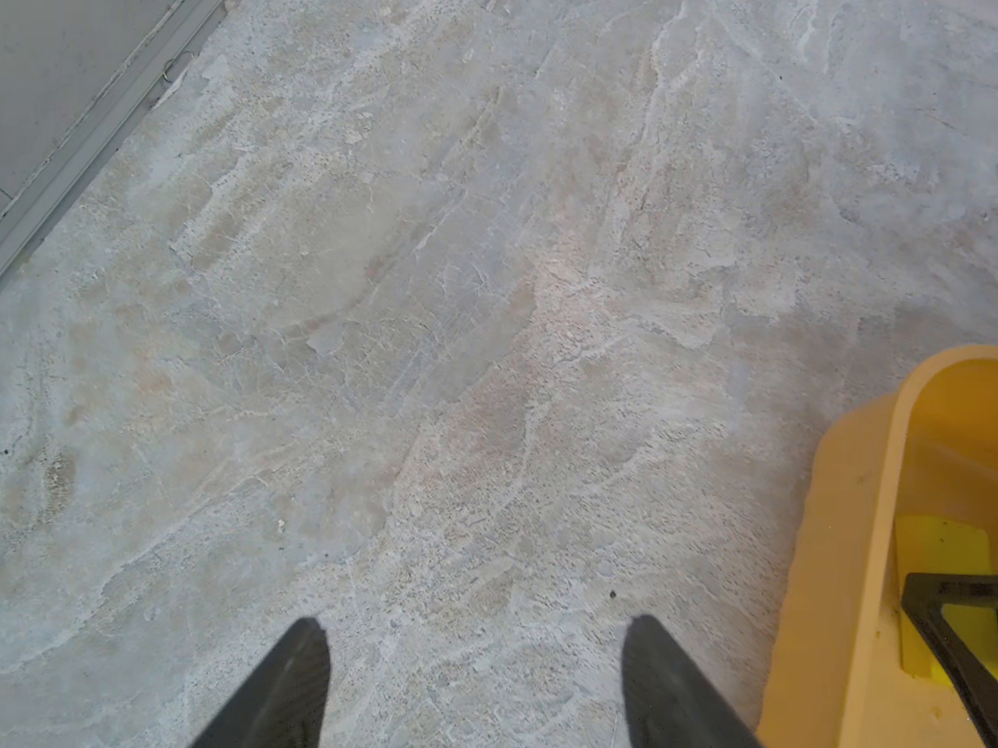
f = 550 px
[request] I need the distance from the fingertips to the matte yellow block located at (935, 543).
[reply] Measured at the fingertips, my distance to the matte yellow block located at (935, 543) is 239 millimeters.
